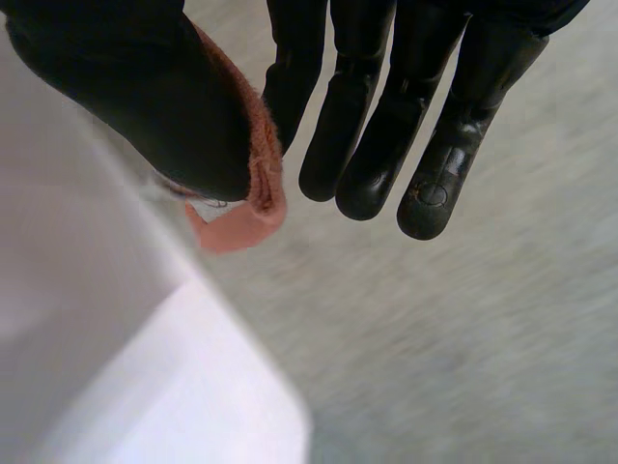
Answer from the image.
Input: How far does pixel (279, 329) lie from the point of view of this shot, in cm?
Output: Depth: 65.8 cm.
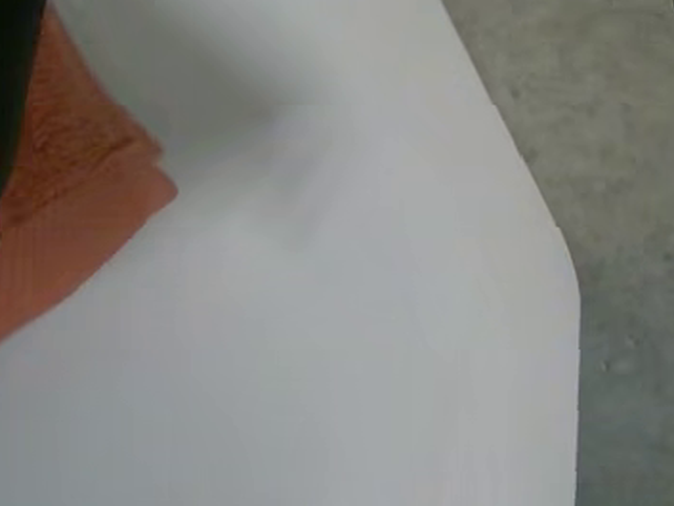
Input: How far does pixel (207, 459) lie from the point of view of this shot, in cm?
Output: Depth: 19.0 cm.
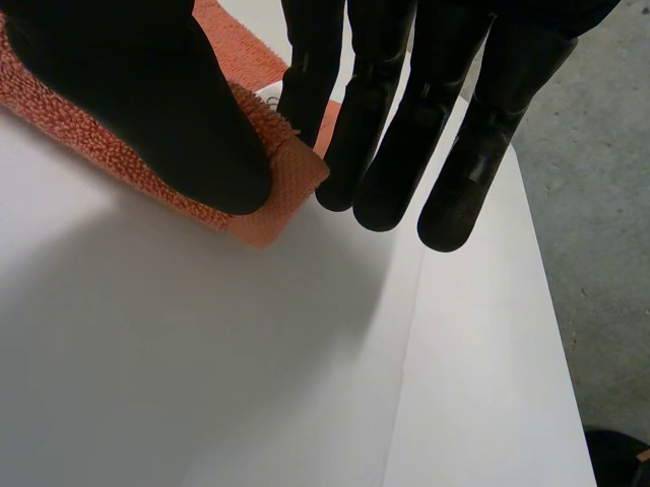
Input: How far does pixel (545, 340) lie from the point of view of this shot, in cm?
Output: Depth: 26.8 cm.
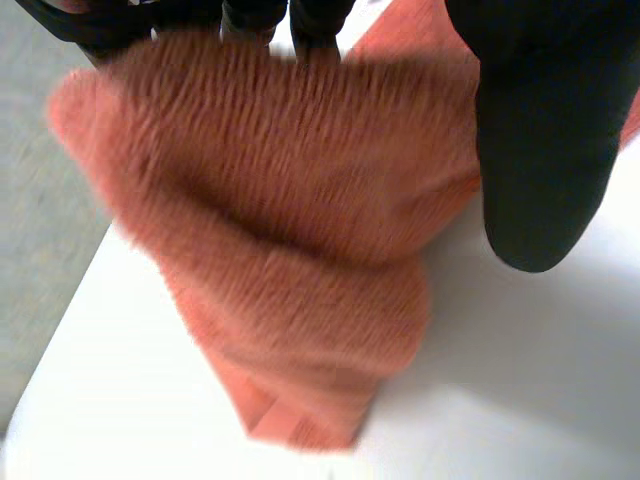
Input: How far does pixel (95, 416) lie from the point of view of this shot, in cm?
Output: Depth: 39.1 cm.
